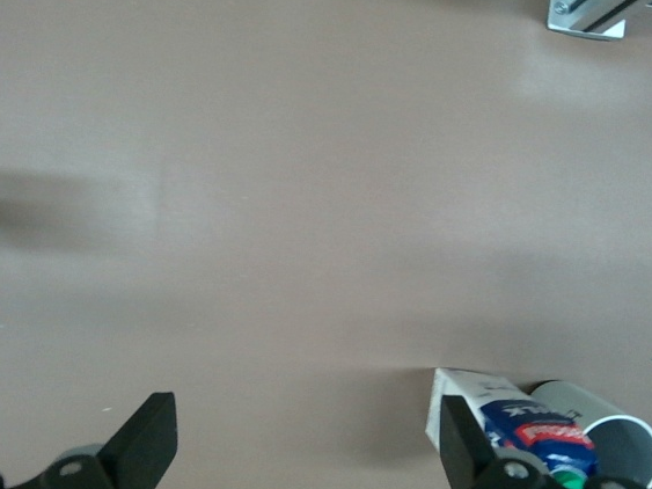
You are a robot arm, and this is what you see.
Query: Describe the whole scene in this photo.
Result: A mostly bare, greyish-beige surface fills the view, with black gripper fingers along the bottom edge. At the lower right, a white box-like item, a blue package with a red label and a pale hollow cylinder sit close together. Part of a silver metal piece shows in the top right corner.
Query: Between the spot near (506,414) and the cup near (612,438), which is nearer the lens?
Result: spot near (506,414)
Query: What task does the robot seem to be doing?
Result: Possibly picking up grouped items
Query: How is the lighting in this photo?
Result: The lighting is soft and a bit dim, with faint reflections and blurry shadows on the surface.
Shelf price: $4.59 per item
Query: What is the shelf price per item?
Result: $4.59 per item
